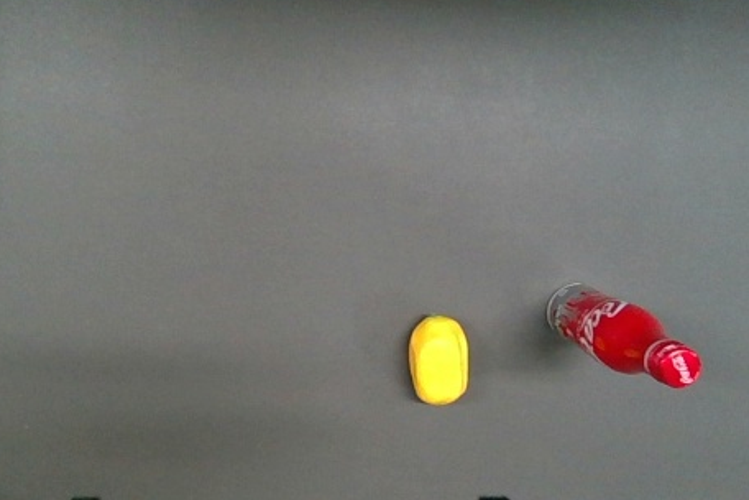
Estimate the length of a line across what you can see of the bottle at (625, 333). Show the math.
Actual size ≈ 4.8 cm
Edge pixels: (609, 367), (639, 308)
Size in pixels = √((639 - 609)² + (367 - 308)²) = 66 px
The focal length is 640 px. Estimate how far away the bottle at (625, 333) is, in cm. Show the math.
Distance from the camera = focal length × actual size / size in pixels = 640 × 4.8 / 66 = 46.5 cm
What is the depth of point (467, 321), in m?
0.574
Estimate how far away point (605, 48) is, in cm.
53.4
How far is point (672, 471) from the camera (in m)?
0.598
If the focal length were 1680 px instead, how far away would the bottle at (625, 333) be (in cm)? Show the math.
Distance from the camera = focal length × actual size / size in pixels = 1680 × 4.8 / 66 = 122.2 cm
